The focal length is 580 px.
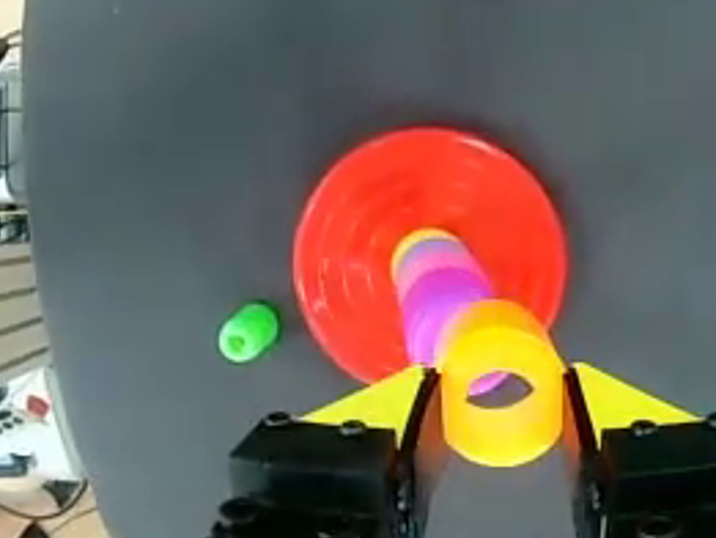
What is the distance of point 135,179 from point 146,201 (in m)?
0.017

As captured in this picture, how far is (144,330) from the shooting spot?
0.396m

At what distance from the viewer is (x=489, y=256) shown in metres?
0.347

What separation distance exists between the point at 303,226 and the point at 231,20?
0.485 ft

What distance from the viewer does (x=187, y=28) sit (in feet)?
1.200

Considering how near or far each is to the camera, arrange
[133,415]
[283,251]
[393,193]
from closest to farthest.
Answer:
[393,193] < [283,251] < [133,415]

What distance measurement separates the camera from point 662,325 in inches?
14.57

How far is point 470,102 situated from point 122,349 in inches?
11.91

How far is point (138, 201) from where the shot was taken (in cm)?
38.3

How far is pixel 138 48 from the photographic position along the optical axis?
370 mm

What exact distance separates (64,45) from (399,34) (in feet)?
0.835

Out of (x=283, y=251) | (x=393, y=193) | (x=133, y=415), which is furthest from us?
(x=133, y=415)

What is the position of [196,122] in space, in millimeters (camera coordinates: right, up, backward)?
(-112, 92, -373)

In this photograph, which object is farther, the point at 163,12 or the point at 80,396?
the point at 80,396

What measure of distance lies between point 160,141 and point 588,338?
321 mm

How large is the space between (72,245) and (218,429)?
0.539ft

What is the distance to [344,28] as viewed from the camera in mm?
358

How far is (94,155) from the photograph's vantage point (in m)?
0.382

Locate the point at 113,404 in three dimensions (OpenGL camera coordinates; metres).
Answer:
(-0.190, -0.107, -0.407)

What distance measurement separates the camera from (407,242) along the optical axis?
0.335m

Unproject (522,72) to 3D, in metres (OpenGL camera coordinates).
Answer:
(0.106, 0.128, -0.353)

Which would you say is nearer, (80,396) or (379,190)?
(379,190)

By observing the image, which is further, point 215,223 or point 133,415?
point 133,415
